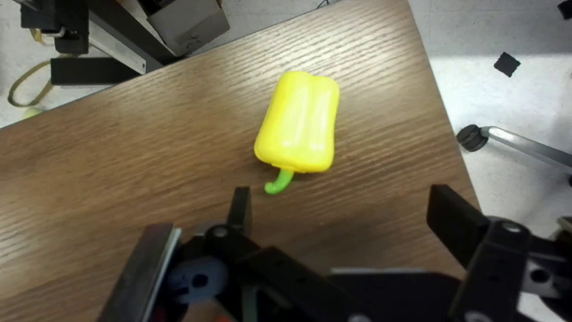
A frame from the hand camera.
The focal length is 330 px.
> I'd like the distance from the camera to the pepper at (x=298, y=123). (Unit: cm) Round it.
It's roughly 19 cm from the lens.
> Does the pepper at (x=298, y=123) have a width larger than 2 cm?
yes
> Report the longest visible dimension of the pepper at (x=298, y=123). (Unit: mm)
I'd say 69 mm.
